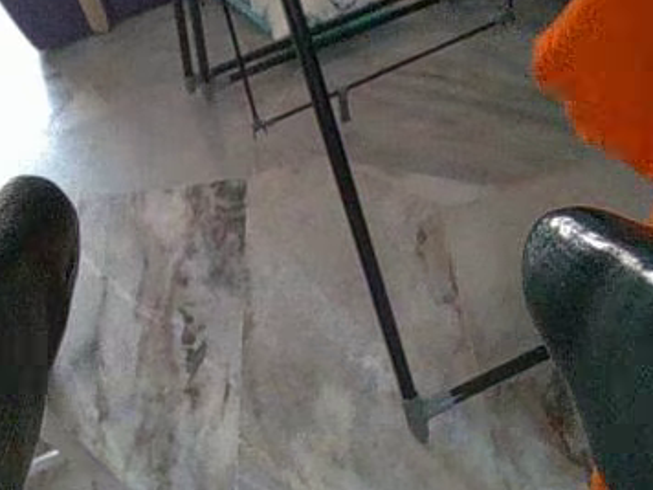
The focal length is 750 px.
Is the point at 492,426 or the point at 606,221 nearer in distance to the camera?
the point at 606,221

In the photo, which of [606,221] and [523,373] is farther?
[523,373]

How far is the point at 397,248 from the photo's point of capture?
1082 mm

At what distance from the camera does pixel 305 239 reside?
111.5cm

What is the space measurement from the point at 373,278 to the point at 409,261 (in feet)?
0.96

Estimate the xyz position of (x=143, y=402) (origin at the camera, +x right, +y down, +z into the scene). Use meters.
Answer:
(-0.236, 0.203, 0.963)

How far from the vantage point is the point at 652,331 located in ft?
0.26

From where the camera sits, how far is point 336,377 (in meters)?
0.96

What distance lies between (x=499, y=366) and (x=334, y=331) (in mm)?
218

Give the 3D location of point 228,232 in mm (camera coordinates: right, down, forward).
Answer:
(-152, -21, 1147)

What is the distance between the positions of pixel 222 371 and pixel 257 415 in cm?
8.2

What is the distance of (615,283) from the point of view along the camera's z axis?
85 mm

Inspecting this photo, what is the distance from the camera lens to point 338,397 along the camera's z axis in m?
0.94

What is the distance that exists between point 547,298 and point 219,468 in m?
0.85

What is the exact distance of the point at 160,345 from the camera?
1.02 m

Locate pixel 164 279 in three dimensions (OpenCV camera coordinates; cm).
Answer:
(-24.1, 5.1, 109.8)

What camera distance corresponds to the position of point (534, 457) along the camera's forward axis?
861 millimetres

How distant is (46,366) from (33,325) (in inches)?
0.45

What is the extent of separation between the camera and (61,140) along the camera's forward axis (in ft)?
4.46
